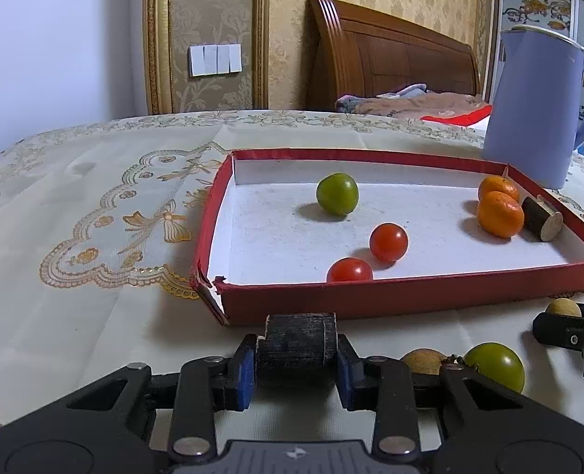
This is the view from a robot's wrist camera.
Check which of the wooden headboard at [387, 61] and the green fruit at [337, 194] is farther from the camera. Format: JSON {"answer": "wooden headboard"}
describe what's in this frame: A black gripper holds a small dark block in front of a red-rimmed white tray with small round fruits or vegetables, on an embroidered cloth with a wooden bed frame behind.
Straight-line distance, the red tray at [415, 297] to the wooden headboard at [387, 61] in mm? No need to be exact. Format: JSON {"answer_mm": 1497}
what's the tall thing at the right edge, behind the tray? It's a plain blue-grey container, wider at the bottom than at the top.
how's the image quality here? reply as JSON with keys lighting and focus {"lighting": "bright and fairly even, with soft shadows", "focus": "mostly sharp"}
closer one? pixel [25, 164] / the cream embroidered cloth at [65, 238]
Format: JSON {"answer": "cream embroidered cloth at [65, 238]"}
